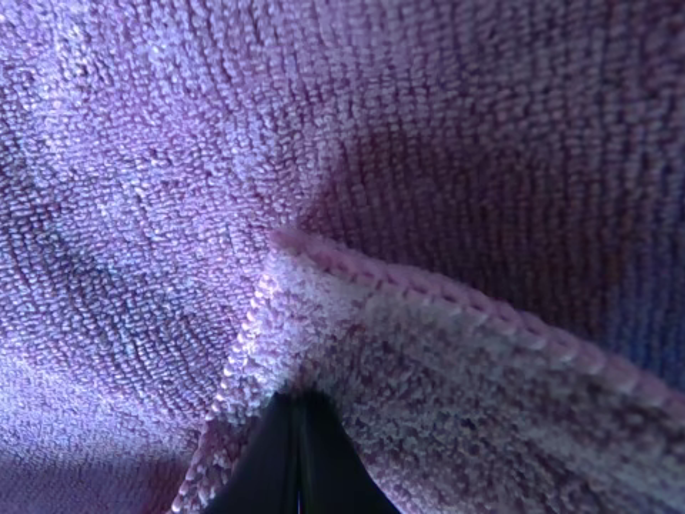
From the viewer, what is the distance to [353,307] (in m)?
0.07

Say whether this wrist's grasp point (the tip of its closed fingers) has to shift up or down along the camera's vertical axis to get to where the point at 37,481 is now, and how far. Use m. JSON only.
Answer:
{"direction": "down", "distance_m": 0.028}

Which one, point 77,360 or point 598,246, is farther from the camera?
point 77,360

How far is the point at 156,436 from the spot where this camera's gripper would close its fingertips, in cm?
3.8

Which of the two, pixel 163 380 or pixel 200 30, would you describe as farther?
pixel 163 380

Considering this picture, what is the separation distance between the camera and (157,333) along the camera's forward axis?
8.9 centimetres

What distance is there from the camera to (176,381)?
0.309 ft

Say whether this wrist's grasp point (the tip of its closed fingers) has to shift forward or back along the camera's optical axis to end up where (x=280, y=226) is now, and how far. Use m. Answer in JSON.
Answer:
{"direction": "back", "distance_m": 0.020}

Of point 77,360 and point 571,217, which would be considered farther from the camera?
point 77,360

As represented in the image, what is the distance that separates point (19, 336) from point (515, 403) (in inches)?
3.88

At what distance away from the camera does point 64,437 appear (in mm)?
116

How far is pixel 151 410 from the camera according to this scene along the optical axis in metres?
0.10

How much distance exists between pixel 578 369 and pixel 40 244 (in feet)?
0.30

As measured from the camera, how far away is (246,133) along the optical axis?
0.07m

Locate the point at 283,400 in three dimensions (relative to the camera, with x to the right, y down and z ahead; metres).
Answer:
(-0.011, 0.026, 0.085)

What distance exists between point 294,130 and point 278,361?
0.04 metres

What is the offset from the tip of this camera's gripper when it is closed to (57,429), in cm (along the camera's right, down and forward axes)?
(-6.5, 1.1, 2.0)

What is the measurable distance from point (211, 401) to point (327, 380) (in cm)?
2.9

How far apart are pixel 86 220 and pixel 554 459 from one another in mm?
89

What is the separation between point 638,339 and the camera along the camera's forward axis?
0.07 m

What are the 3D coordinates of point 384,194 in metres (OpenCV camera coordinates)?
(0.006, -0.009, 0.068)

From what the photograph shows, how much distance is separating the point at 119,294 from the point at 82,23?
0.156 feet

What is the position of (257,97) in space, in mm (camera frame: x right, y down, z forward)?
(-12, -22, 64)

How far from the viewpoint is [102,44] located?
0.205 feet

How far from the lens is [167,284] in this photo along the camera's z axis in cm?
8.3
